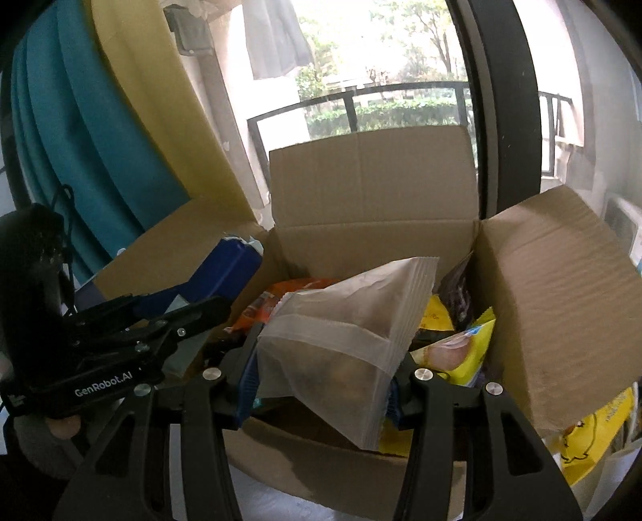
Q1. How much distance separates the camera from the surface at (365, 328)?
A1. 8.3 centimeters

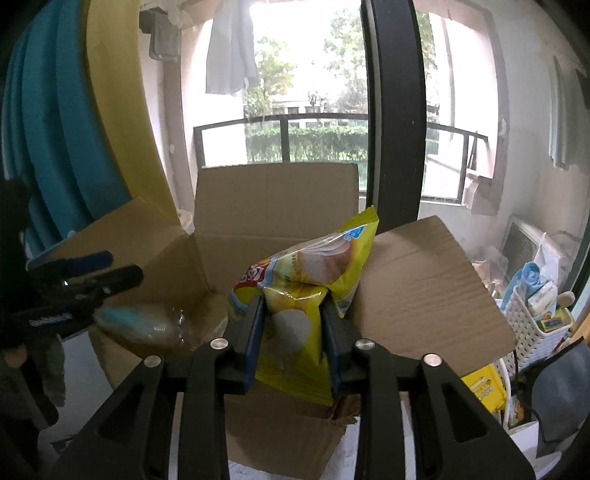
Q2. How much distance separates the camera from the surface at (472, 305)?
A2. 12.3 centimeters

